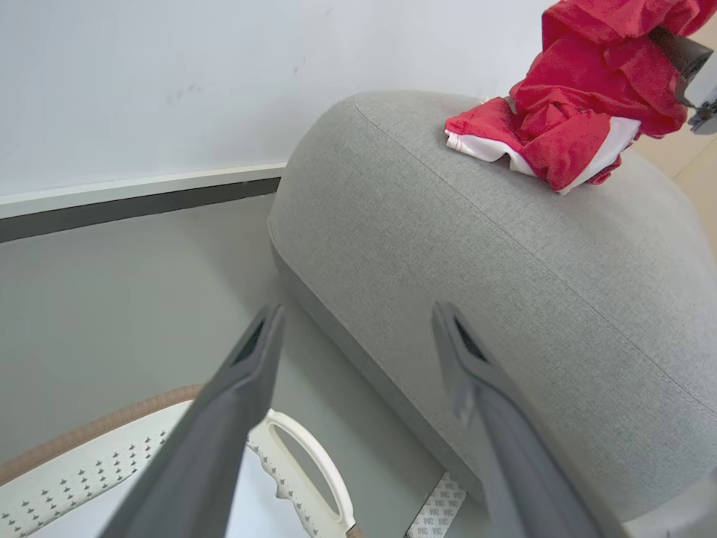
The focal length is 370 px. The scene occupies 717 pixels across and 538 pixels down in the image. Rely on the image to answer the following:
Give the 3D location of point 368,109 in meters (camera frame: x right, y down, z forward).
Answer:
(0.011, -0.182, 0.422)

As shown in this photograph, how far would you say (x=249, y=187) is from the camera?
72.5cm

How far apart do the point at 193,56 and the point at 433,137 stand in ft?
1.133

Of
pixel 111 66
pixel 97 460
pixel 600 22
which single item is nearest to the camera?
pixel 97 460

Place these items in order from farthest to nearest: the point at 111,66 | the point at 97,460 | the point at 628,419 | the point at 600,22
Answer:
the point at 111,66
the point at 600,22
the point at 628,419
the point at 97,460

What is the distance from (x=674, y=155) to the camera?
130.1cm

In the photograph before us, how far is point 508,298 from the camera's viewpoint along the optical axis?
1.108ft

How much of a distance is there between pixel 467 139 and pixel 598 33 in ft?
0.487

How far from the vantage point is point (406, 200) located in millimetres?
379

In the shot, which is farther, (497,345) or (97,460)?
(497,345)

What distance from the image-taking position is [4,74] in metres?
0.357

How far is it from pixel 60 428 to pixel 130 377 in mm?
83

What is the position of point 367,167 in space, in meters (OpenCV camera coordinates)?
(0.010, -0.109, 0.398)

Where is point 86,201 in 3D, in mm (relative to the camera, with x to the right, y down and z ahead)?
(-387, -97, 502)

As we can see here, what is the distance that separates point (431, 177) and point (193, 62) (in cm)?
37.0

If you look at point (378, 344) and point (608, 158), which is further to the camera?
point (378, 344)

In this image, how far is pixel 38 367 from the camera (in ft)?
1.246

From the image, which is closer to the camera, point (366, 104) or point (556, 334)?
point (556, 334)

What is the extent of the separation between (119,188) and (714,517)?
1217 millimetres

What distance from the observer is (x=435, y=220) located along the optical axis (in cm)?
36.7

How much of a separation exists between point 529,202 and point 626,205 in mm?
167

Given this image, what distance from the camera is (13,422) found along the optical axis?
33.6cm

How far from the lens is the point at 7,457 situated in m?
0.315
